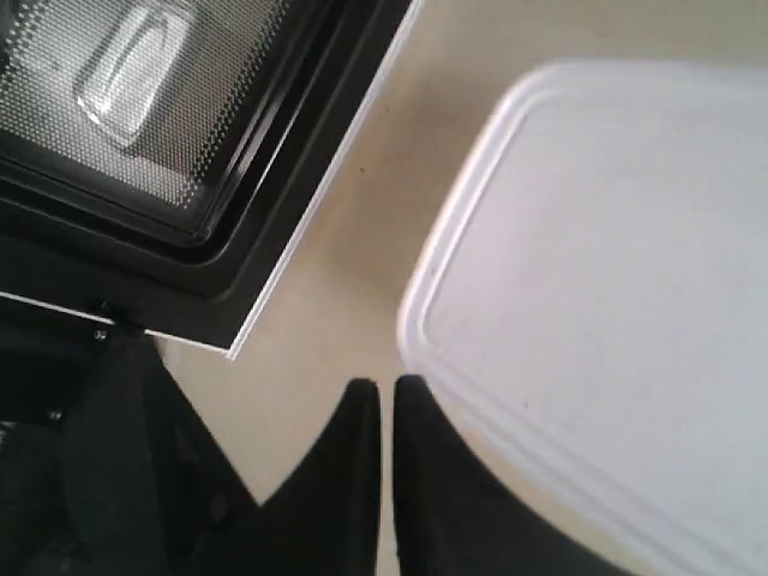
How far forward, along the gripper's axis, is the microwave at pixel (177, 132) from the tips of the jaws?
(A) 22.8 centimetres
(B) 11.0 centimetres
(A)
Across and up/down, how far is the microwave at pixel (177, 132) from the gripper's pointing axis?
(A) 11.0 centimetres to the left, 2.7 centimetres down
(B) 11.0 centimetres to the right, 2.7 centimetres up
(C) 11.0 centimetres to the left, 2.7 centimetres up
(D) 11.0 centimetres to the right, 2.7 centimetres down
(C)
